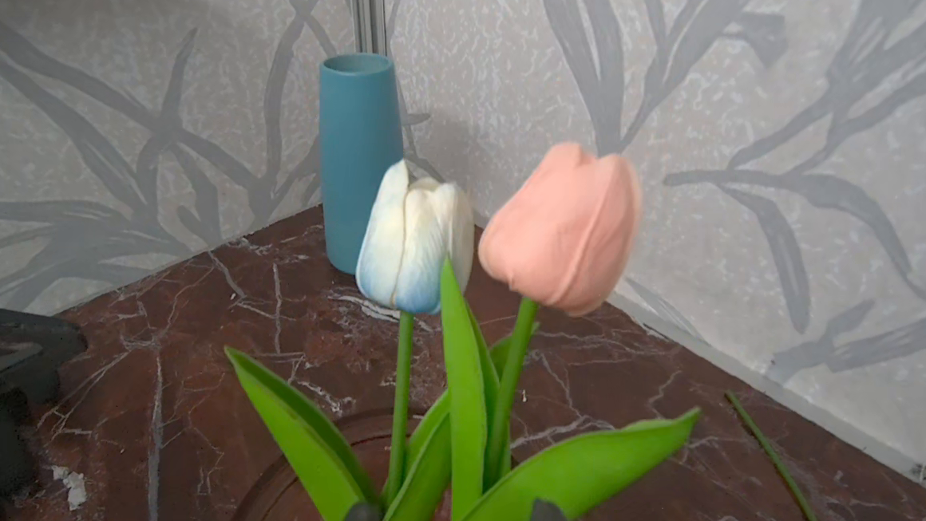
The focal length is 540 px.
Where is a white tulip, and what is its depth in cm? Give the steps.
Pixel: (421, 216)
Edge pixels: (401, 308), (438, 183)
Size in pixels = sqrt((438 - 401)^2 + (308 - 183)^2) = 130 px
Actual size: about 3.8 cm
Distance from the camera = focal length * actual size / size in pixels = 540 * 3.8 / 130 = 15.8 cm
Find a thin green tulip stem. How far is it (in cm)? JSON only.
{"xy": [506, 379], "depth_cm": 16.5}
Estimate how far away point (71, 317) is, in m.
0.554
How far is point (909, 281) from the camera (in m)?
0.411
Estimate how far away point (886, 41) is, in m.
0.375
